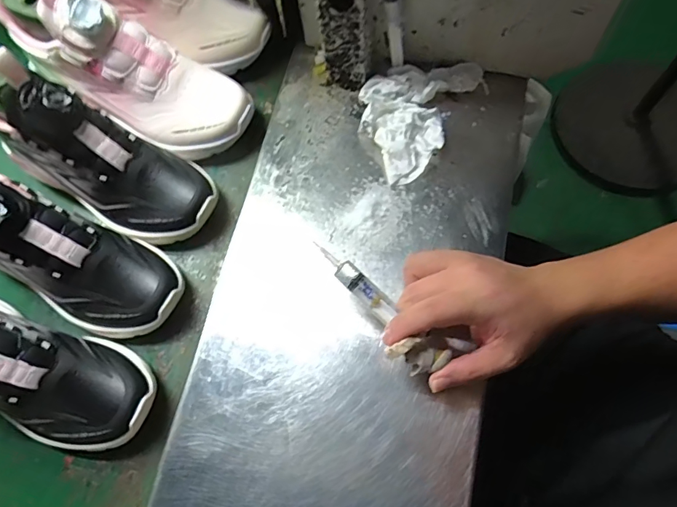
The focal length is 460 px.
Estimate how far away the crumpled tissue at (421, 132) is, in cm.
43.0
